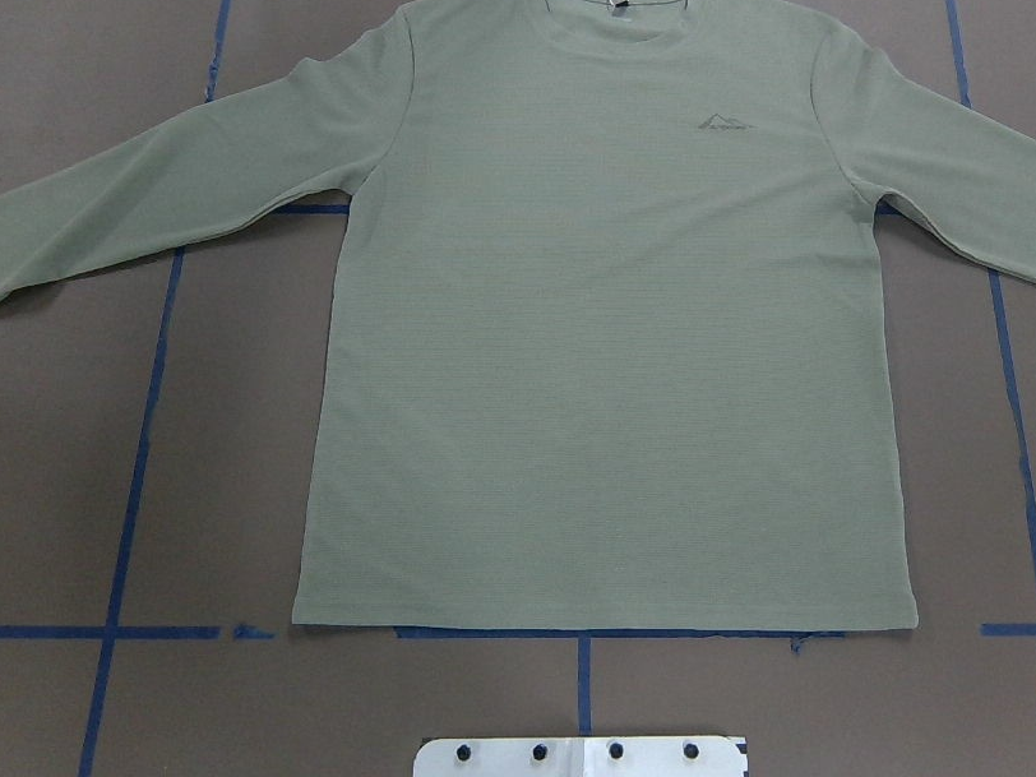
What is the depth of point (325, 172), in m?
0.888
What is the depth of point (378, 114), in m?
0.929
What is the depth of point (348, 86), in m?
0.941
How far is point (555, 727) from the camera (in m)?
0.730
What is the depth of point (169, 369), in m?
0.830
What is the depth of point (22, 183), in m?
0.897
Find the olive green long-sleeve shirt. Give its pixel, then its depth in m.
(605, 345), 0.850 m
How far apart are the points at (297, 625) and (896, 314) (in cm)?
61.0
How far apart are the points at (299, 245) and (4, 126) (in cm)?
34.8
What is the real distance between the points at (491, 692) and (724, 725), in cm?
19.3
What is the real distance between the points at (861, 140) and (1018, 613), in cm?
47.4
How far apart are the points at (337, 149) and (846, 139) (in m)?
0.525
